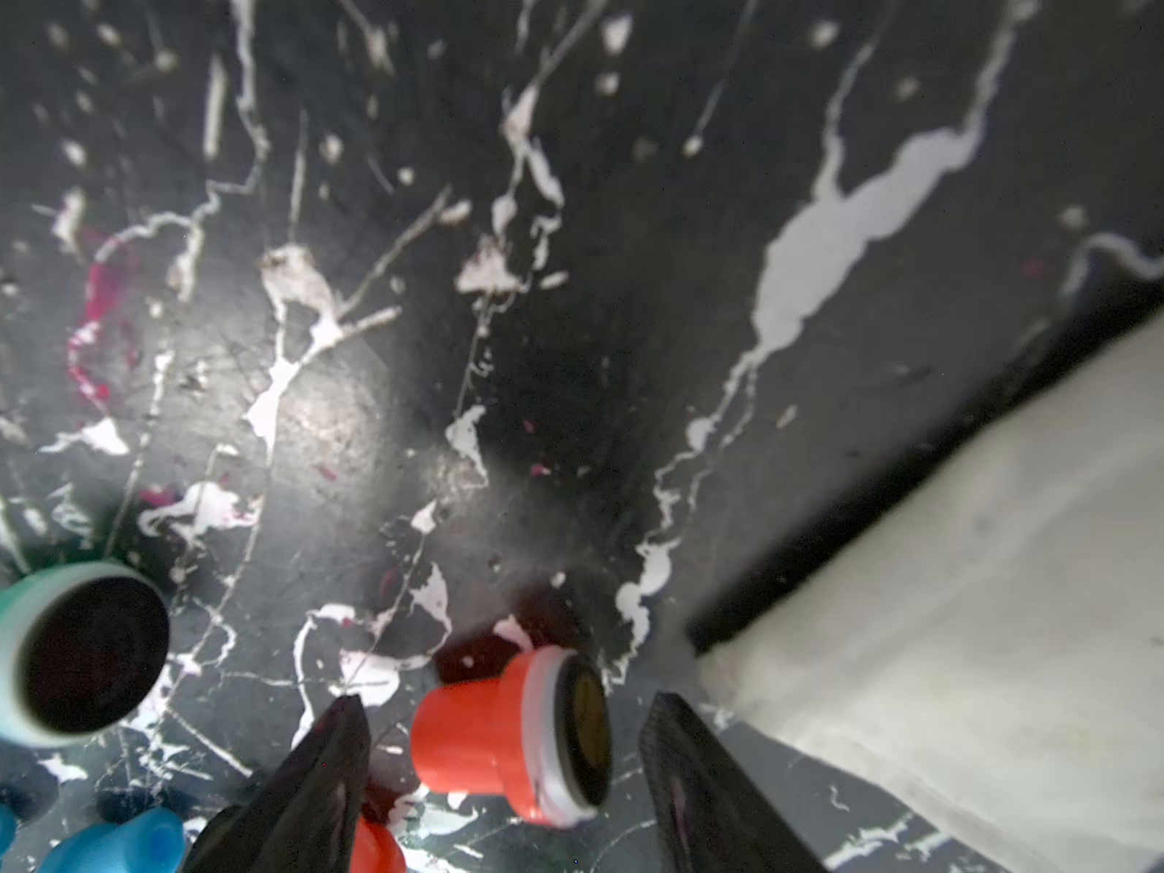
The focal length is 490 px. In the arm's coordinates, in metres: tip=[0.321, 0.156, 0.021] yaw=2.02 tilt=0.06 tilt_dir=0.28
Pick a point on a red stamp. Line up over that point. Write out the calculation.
Red stamp: at (498, 744)
Spot straight below the gripper: (514, 720)
Gap right in the picture: about -0.003 m
Gap up in the picture: about 0.012 m, after correcting for the viewing angle (in raw pixels, the point is below the landing spot)
Picture right, in the arm's axes = (cos(yaw), sin(yaw)) = (cos(2.02), sin(2.02)) = (-0.434, 0.901)
Picture up, in the arm's axes = (-sin(yaw), cos(yaw)) = (-0.901, -0.434)
Move = gap right * picture right + gap up * picture up = -0.003 * (-0.434, 0.901) + 0.012 * (-0.901, -0.434) = (-0.010, -0.008) m
New position = tip + move = (0.321, 0.156) + (-0.010, -0.008) = (0.311, 0.148) m
Distance to move = sqrt((-0.010)^2 + (-0.008)^2) = 0.013 m
Lined up to begin with (within 0.02 m)? 0.013 < 0.02, so yes
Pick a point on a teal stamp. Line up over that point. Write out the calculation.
Teal stamp: at (44, 652)
Spot straight below the gripper: (514, 720)
Gap right in the picture: about -0.070 m
Gap up in the picture: about 0.029 m
Picture right, in the arm's axes = (cos(yaw), sin(yaw)) = (cos(2.02), sin(2.02)) = (-0.434, 0.901)
Picture up, in the arm's axes = (-sin(yaw), cos(yaw)) = (-0.901, -0.434)
Move = gap right * picture right + gap up * picture up = -0.070 * (-0.434, 0.901) + 0.029 * (-0.901, -0.434) = (0.004, -0.076) m
New position = tip + move = (0.321, 0.156) + (0.004, -0.076) = (0.325, 0.080) m
Distance to move = sqrt(0.004^2 + (-0.076)^2) = 0.076 m
Lined up to begin with (within 0.02 m)? 0.076 >= 0.02, so no
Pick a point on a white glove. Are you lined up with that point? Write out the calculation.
White glove: at (965, 604)
Spot straight below the gripper: (514, 720)
Gap right in the picture: about 0.076 m
Gap up in the picture: about 0.028 m
Picture right, in the arm's axes = (cos(yaw), sin(yaw)) = (cos(2.02), sin(2.02)) = (-0.434, 0.901)
Picture up, in the arm's axes = (-sin(yaw), cos(yaw)) = (-0.901, -0.434)
Move = gap right * picture right + gap up * picture up = 0.076 * (-0.434, 0.901) + 0.028 * (-0.901, -0.434) = (-0.058, 0.056) m
New position = tip + move = (0.321, 0.156) + (-0.058, 0.056) = (0.263, 0.212) m
Distance to move = sqrt((-0.058)^2 + 0.056^2) = 0.081 m
Lined up (within 0.02 m)? 0.081 >= 0.02, so no
